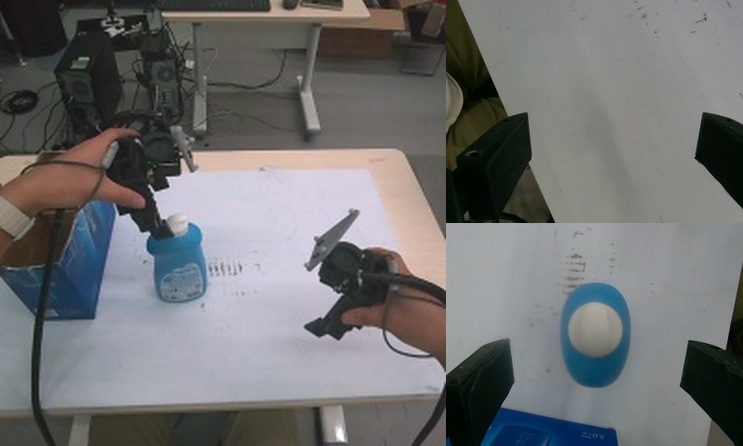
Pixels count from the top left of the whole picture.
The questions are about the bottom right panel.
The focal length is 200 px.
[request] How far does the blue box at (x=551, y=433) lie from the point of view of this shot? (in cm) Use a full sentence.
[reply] In this image, the depth of the blue box at (x=551, y=433) is roughly 28cm.
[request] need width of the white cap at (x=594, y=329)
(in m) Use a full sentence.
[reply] Width-wise, the white cap at (x=594, y=329) comes in at 0.03m.
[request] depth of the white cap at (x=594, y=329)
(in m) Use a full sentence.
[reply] The camera sees the white cap at (x=594, y=329) at a depth of 0.12m.
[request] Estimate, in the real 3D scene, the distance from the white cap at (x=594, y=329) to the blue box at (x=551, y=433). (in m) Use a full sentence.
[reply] Measured in 3D, the distance from the white cap at (x=594, y=329) to the blue box at (x=551, y=433) is 0.22m.
